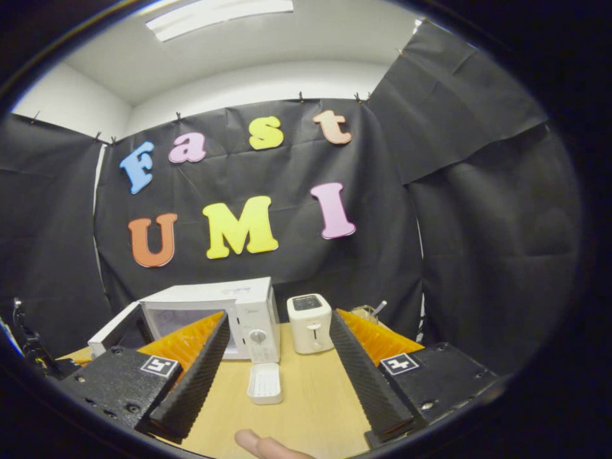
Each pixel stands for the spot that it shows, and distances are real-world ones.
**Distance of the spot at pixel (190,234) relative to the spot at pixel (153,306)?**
approx. 51.5 cm

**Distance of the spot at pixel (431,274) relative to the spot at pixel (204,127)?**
approx. 156.6 cm

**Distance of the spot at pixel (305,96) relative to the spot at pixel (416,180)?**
approx. 93.3 cm

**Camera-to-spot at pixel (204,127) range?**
approx. 98.6 cm

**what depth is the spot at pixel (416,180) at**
approx. 91.3 cm

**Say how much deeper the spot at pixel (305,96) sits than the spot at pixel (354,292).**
approx. 16.4 cm

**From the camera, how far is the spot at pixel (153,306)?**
approx. 45.6 cm

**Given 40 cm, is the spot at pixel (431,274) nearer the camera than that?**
no

